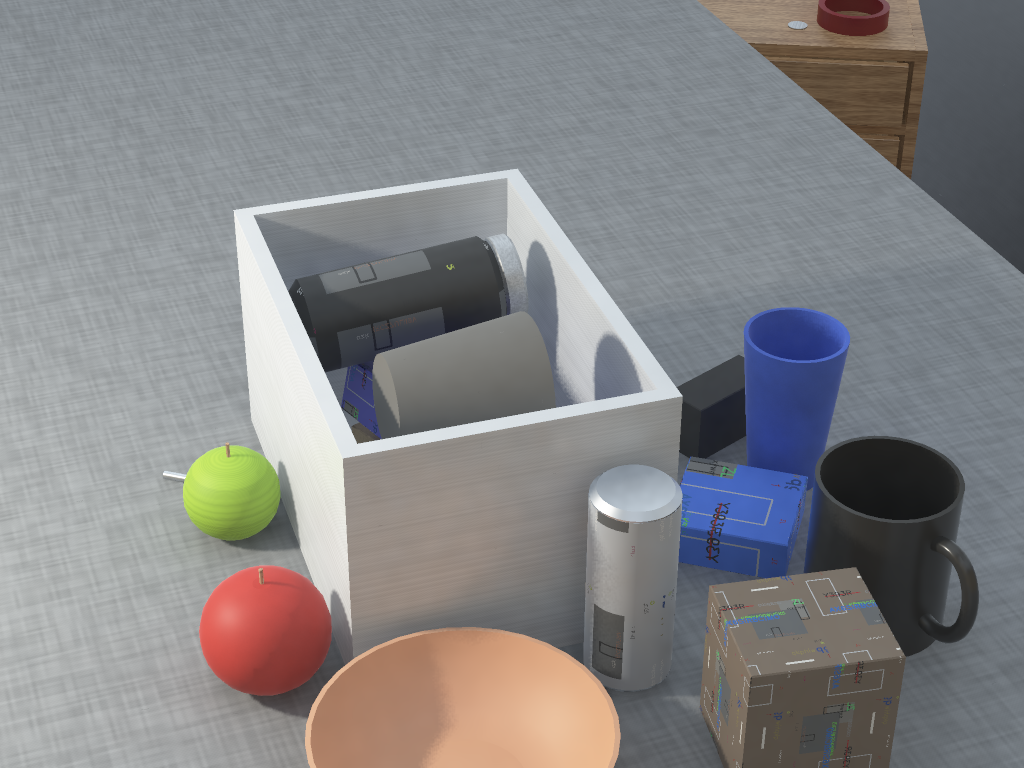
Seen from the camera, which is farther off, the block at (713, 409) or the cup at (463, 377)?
the block
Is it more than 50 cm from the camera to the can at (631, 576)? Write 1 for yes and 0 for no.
1
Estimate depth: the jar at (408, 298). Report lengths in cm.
123.1 cm
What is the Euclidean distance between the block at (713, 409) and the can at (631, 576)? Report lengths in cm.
26.0 cm
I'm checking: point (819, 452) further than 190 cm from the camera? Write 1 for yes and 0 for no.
0
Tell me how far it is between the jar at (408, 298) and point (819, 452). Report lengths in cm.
29.8 cm
